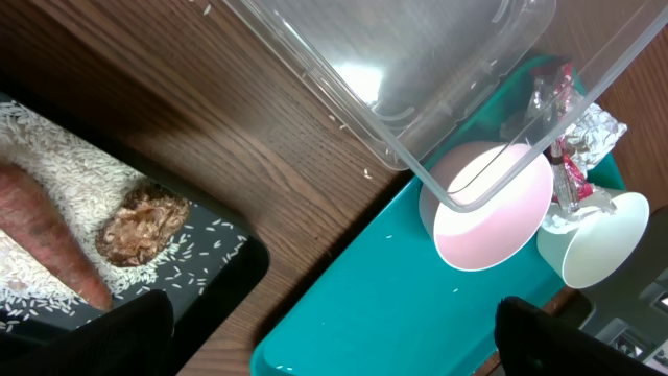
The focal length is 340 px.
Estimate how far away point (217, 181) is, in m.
0.249
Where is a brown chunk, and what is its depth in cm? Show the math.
Location: (149, 218)
Opposite edges: (114, 264), (168, 191)
Size in pixels = √((168 − 114)² + (264 − 191)²) = 91 px
True size ≈ 6.3 cm
Distance from the camera = focal length × true size ÷ size in pixels = 340 × 6.3 ÷ 91 = 23.5 cm
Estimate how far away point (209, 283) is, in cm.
27.8
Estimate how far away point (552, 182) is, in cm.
30.0
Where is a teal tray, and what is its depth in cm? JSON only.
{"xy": [390, 318], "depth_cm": 37.1}
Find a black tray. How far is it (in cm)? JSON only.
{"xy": [237, 272], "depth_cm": 27.1}
